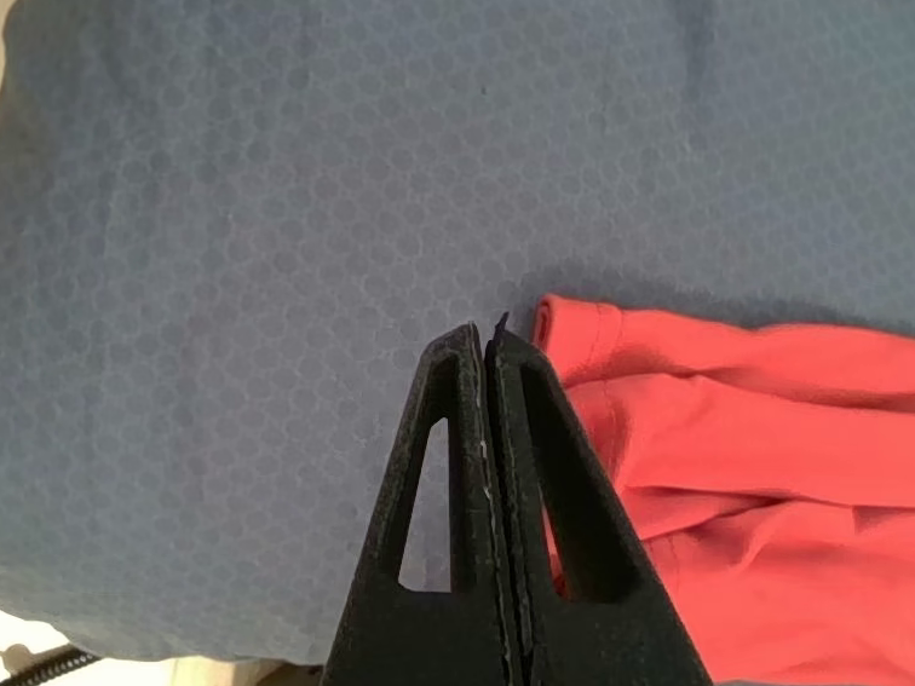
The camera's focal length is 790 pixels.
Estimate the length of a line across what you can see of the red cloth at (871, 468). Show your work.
Actual size ≈ 12.6 cm
Edges: (838, 685), (892, 335)
Apparent size = sqrt((892 - 838)^2 + (685 - 335)^2) = 354 px
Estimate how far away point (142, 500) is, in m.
0.230
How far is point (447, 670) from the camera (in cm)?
7.7
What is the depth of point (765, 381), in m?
0.249
